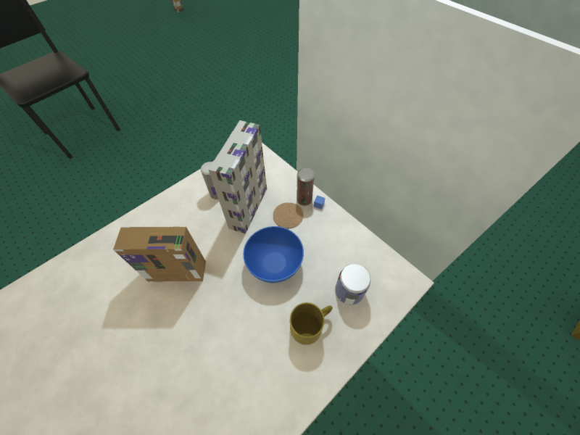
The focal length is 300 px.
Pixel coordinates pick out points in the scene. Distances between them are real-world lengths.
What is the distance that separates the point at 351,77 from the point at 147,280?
2.894 ft

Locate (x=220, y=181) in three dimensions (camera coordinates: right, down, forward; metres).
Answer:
(-0.173, -0.089, 0.756)

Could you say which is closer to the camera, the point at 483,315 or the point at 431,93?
the point at 431,93

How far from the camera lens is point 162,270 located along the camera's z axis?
807mm

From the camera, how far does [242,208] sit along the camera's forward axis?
86.3 centimetres

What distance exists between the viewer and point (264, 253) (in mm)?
912

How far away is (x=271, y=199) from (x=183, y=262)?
38.0cm

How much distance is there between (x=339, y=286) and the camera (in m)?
0.784

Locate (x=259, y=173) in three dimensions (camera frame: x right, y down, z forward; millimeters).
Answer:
(-94, -133, 924)

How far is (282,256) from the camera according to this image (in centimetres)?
90.9

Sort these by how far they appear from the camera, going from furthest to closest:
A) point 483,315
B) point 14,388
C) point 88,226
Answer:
point 88,226 → point 483,315 → point 14,388

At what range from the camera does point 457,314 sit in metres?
1.547

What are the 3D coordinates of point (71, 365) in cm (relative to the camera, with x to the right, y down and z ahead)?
(-54.4, 36.9, 75.5)

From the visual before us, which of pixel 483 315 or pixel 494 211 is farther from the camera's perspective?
pixel 483 315

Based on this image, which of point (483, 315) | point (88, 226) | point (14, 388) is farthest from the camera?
point (88, 226)

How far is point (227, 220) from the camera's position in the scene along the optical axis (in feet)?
3.026

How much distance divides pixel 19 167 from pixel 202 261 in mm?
2106

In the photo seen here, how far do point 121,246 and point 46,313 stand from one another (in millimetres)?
354

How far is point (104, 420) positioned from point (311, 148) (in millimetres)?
1170

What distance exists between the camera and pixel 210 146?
2.209 m

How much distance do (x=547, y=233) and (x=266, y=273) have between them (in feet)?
6.044

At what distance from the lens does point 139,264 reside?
775mm
